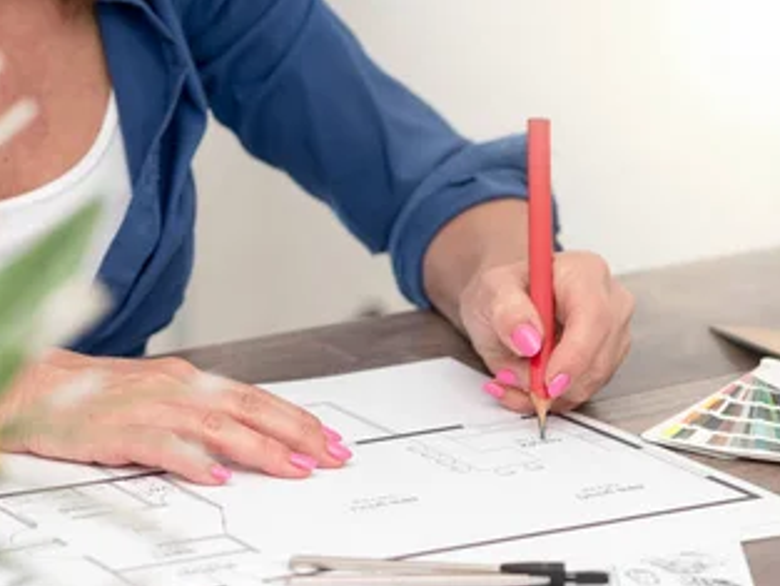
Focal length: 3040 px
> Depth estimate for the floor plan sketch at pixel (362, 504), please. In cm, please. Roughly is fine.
about 142 cm
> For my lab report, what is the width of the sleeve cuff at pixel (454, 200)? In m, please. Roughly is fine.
about 0.11 m
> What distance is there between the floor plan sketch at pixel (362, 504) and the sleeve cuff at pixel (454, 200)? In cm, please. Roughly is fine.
about 44 cm
